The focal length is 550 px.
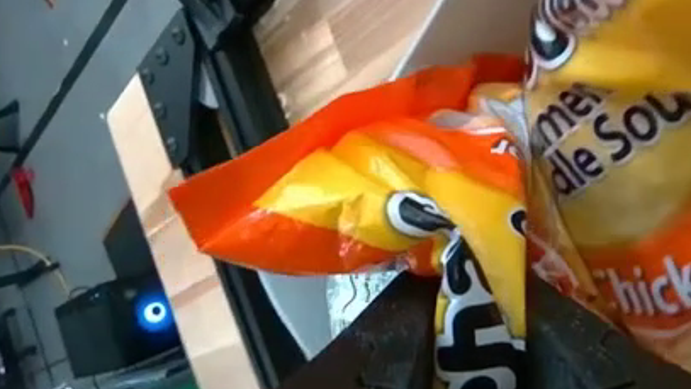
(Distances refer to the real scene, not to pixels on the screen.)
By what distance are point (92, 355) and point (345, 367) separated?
175.8 centimetres

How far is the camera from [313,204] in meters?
0.10

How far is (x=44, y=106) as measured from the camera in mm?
3085

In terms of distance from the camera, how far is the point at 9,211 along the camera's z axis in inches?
153.52

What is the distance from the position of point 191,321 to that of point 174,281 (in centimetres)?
3.0

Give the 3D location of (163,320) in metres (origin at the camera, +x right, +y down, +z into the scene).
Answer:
(-0.487, 0.341, 1.571)

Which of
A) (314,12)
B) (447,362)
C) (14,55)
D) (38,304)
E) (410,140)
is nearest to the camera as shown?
(447,362)

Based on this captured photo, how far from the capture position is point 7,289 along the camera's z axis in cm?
394.4

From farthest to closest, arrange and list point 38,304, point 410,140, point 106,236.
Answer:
point 38,304, point 106,236, point 410,140

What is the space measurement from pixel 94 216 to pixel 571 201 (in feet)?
9.79

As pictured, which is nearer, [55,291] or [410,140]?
[410,140]

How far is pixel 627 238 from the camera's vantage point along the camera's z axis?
0.346 ft

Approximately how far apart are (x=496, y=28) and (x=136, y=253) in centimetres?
248.6

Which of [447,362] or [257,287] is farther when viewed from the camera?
[257,287]

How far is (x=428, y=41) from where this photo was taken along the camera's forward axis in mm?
160

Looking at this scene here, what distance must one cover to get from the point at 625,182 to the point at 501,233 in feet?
0.14

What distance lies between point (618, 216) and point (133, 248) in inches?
100.38

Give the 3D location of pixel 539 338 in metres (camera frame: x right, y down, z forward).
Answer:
(0.026, 0.020, 0.072)

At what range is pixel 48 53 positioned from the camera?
2917 mm

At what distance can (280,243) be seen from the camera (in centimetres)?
10.4

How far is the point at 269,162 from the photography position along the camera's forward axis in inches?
4.61

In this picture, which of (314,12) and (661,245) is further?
(314,12)

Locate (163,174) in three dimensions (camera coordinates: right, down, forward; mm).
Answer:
(-115, -13, 369)
